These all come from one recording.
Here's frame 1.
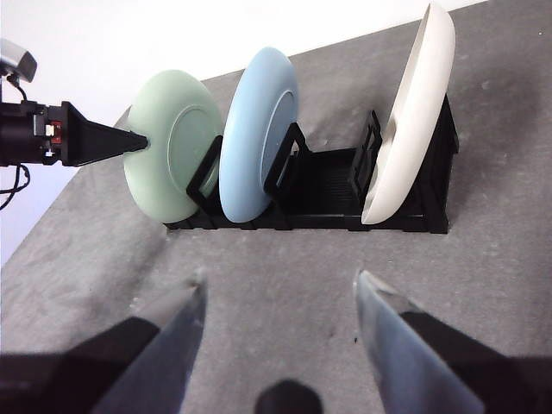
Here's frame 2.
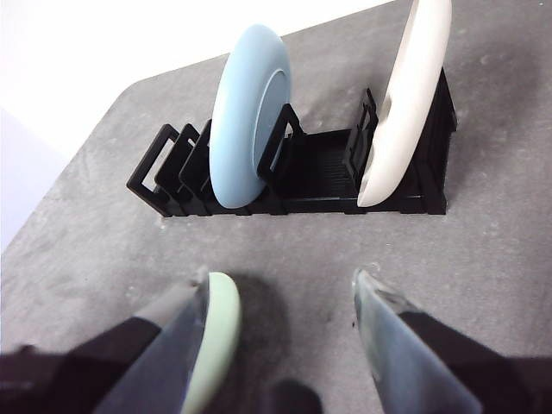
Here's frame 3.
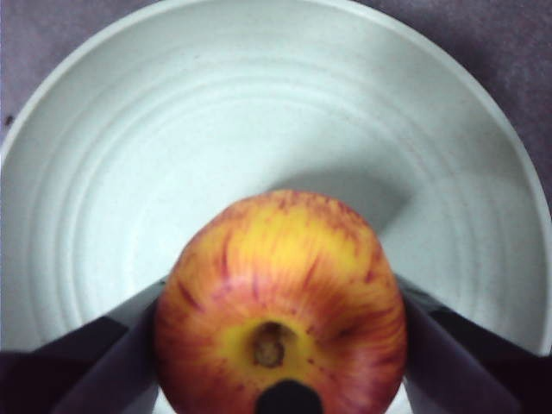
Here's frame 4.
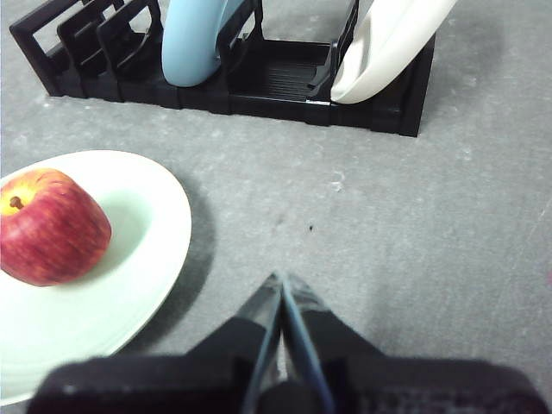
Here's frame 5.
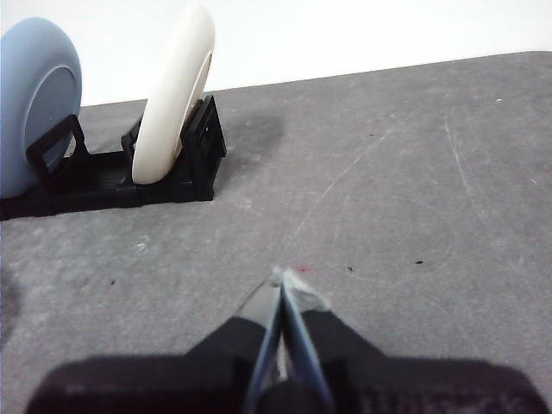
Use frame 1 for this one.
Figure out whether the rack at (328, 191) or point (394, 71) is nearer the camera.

the rack at (328, 191)

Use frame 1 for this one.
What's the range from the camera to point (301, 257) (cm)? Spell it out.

forty-four centimetres

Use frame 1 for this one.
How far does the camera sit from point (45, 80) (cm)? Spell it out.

one hundred four centimetres

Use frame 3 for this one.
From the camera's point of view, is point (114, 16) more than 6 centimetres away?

yes

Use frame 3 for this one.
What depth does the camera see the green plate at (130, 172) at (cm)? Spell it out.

fifteen centimetres

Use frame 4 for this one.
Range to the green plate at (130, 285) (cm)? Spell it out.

twenty-seven centimetres

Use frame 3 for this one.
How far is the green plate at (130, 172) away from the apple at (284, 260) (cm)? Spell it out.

nine centimetres

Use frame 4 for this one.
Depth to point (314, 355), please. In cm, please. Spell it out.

eight centimetres

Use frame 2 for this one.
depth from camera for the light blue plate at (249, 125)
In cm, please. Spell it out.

thirty-six centimetres

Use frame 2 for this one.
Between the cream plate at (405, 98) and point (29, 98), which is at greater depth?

point (29, 98)

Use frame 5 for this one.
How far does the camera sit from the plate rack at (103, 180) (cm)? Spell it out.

forty-seven centimetres

